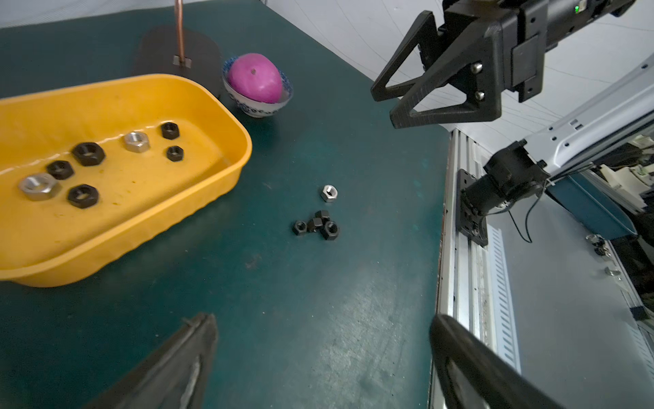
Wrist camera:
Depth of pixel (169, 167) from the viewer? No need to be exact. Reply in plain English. The camera sees pixel (169, 167) at a depth of 29 centimetres.
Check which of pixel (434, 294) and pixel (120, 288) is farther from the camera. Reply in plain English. Between pixel (434, 294) and pixel (120, 288), the more distant from the lens is pixel (434, 294).
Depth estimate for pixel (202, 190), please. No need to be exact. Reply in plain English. The distance from the camera to pixel (202, 190) is 24 centimetres.
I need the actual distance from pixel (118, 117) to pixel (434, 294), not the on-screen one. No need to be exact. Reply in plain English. The distance from pixel (118, 117) to pixel (434, 294) is 48 centimetres.
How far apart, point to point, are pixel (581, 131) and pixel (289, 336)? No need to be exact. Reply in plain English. The 3D distance between pixel (581, 131) and pixel (289, 336) comes to 51 centimetres.
